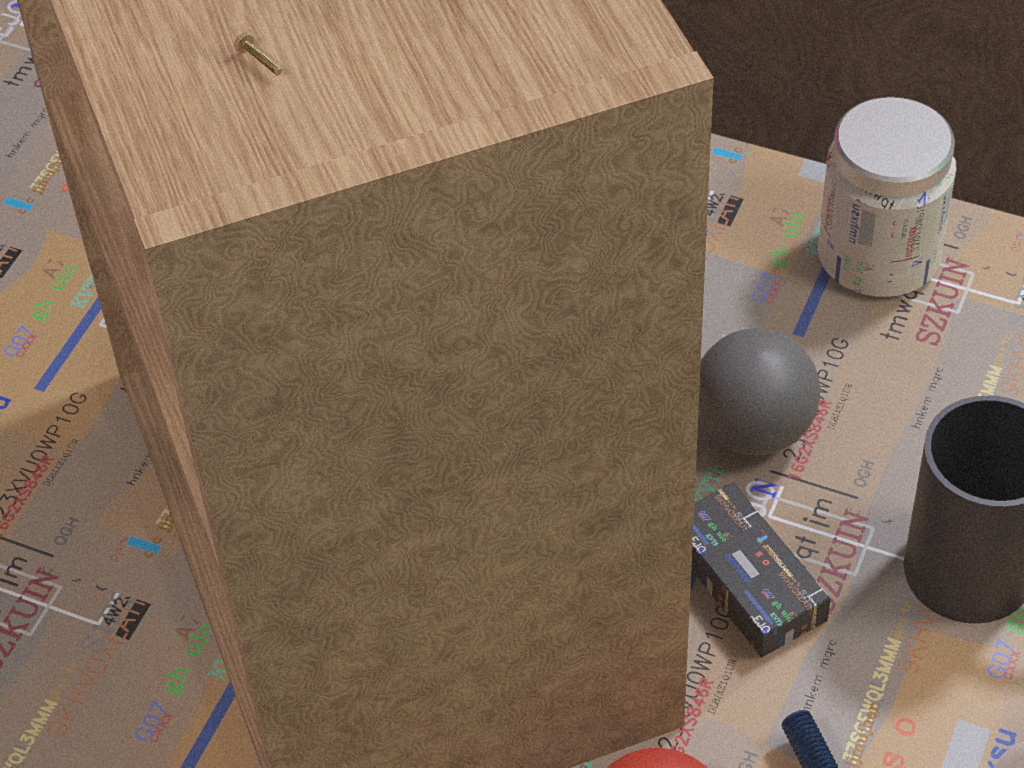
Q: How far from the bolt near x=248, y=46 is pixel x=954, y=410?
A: Around 457 mm.
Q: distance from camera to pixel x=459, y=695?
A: Around 1000 mm.
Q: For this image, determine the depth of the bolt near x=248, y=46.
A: Around 775 mm.
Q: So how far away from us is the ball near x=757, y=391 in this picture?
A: Around 1153 mm.
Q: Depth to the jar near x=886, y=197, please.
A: Around 1204 mm.
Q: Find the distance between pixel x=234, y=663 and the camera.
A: Around 1116 mm.
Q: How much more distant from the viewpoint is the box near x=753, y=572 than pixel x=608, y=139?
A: Around 362 mm.
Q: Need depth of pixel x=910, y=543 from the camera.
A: Around 1129 mm.
